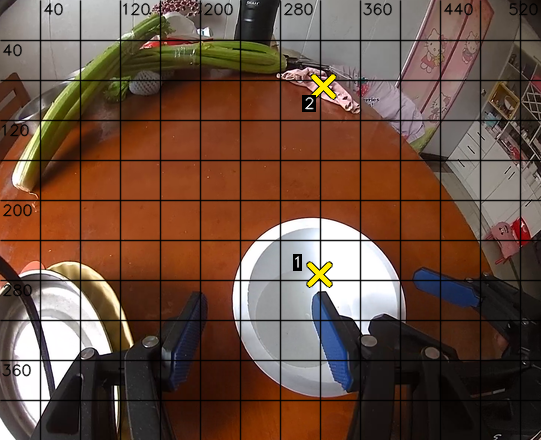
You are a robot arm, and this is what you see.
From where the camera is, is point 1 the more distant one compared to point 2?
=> no
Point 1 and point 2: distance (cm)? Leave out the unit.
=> 42.6
